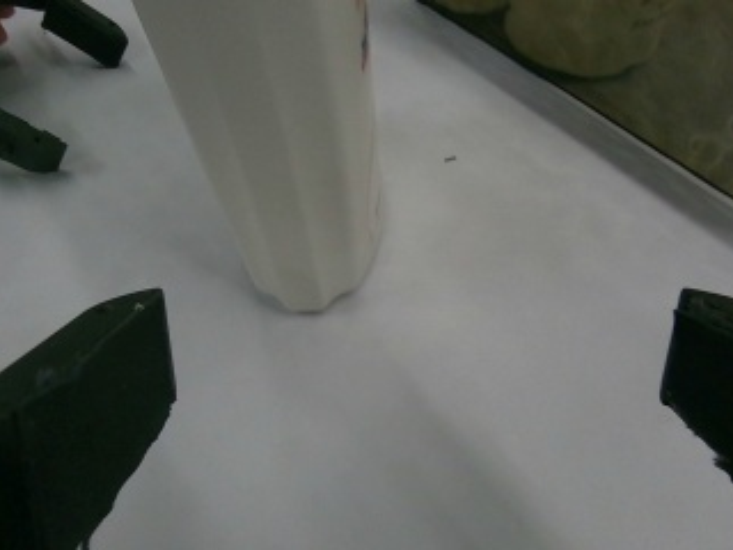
the spot at <720, 205> vs the spot at <429, 372> nearer: The spot at <429, 372>.
the spot at <596, 470> vs the spot at <353, 331> nearer: The spot at <596, 470>.
the spot at <720, 205> to the spot at <596, 470> dist: 13.0 centimeters.
viewer distance to the spot at <544, 161>: 22.5 centimeters.
range the spot at <573, 232> to the spot at <544, 161>: 4.1 centimeters.
the spot at <195, 232> distance to camera: 21.6 centimeters.
the spot at <195, 232> distance from the spot at <353, 331>: 8.5 centimeters.
camera range to the spot at <573, 232>: 20.4 centimeters.
